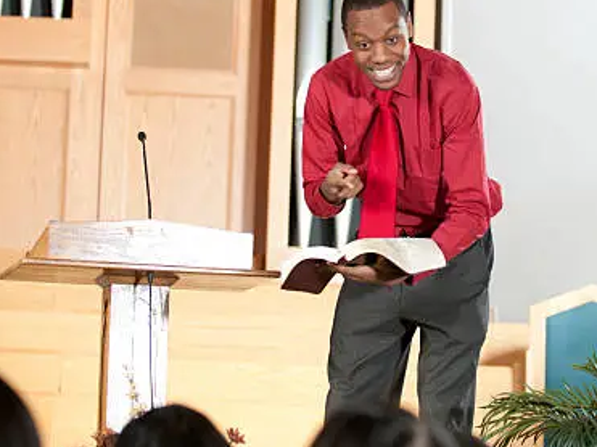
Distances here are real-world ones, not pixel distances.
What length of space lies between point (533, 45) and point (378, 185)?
7.99 meters

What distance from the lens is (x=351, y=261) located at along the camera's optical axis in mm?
5987

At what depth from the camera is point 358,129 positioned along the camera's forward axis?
6534 mm

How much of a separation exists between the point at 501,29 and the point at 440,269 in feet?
26.1

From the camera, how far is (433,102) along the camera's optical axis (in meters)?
6.44

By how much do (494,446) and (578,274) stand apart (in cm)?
567

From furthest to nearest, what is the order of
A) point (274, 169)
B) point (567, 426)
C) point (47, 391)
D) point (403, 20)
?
point (274, 169) > point (47, 391) > point (567, 426) > point (403, 20)

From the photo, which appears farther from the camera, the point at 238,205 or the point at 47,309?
the point at 238,205

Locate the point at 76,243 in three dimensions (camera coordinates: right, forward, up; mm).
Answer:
(-569, 6522, -52)

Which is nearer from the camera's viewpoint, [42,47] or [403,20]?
[403,20]

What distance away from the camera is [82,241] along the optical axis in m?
6.54

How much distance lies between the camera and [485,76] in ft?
46.3

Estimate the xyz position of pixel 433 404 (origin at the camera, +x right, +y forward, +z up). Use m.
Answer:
(0.34, 6.41, -0.46)

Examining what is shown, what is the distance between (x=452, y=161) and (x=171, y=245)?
2.61 feet

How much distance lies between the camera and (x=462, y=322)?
642cm

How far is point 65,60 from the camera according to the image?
12.3m

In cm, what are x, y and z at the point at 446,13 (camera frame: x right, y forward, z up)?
(71, 1230, 101)

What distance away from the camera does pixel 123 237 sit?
6578mm

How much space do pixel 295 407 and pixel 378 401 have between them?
3543mm

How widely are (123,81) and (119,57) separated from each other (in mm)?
127

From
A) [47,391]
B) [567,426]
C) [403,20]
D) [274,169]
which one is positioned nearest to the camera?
[403,20]

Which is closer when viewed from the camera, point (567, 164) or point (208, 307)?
point (208, 307)

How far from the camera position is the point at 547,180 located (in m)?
14.1
